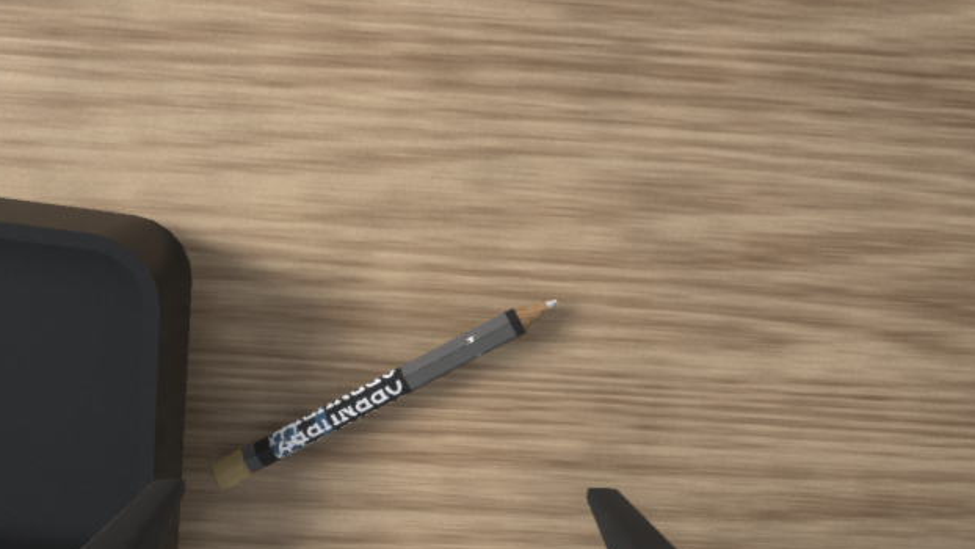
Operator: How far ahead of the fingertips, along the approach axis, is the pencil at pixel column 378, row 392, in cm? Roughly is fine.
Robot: 5 centimetres.
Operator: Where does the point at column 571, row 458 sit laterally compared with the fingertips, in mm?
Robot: Right 58 millimetres.
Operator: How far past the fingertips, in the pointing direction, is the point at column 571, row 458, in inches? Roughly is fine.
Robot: 2 inches.
